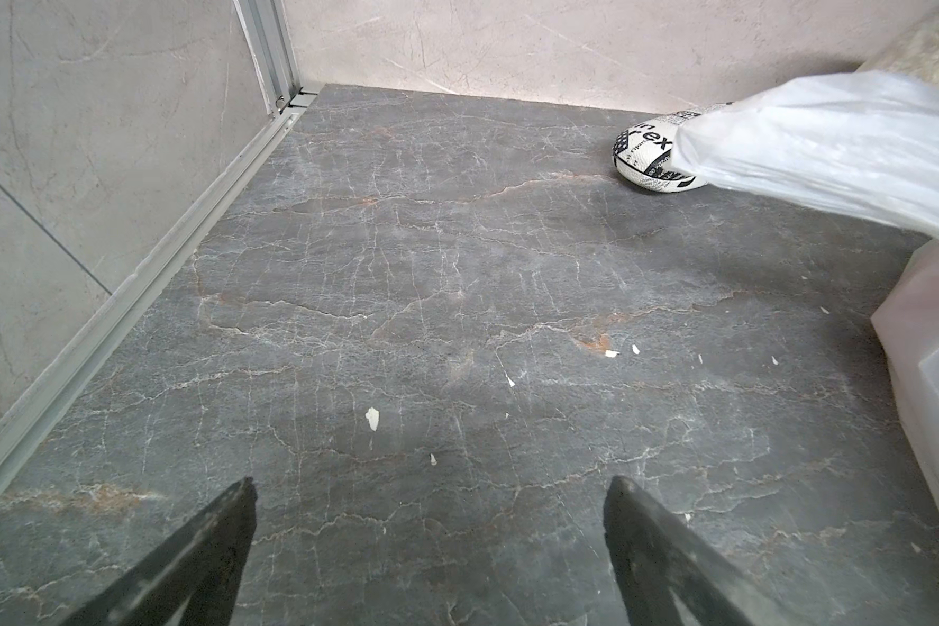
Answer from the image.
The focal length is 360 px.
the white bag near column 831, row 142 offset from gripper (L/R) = Right 6.9 in.
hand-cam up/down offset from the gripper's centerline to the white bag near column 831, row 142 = Up 3.0 in.
